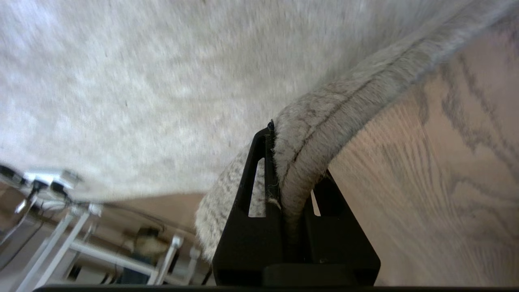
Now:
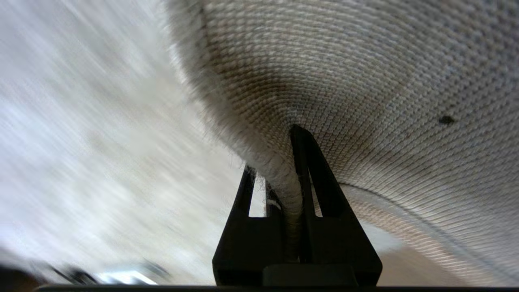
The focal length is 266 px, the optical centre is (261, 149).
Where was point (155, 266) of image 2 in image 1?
[74, 174]
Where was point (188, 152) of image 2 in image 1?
[73, 105]
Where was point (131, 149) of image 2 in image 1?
[31, 94]
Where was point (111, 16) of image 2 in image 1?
out of view
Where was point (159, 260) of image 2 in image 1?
[75, 170]
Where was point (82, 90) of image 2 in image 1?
out of view
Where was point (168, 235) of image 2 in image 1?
[76, 153]
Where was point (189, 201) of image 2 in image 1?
[84, 134]
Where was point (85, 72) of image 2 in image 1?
out of view
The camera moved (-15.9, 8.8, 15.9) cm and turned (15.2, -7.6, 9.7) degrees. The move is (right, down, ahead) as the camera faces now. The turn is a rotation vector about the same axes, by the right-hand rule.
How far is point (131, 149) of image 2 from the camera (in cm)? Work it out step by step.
Match in image 1: (31, 94)
Lens distortion: small
With the camera's turn undone = (31, 94) rotated by (-15.2, 7.6, -9.7) degrees = (87, 200)
Parallax in y = 200 - 149 = 51 px
Pixels from centre = 200 - 149 = 51 px
Depth = (focal length * move down - pixels from centre * move ahead) / parallax = (266 * 8.8 - 51 * 15.9) / 51 = (2340.8 - 810.9) / 51 = 1529.9 / 51 = 30.0 cm
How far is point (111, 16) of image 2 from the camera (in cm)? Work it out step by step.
Match in image 1: out of view, so can't triangulate
Estimated depth ~ 18.3 cm
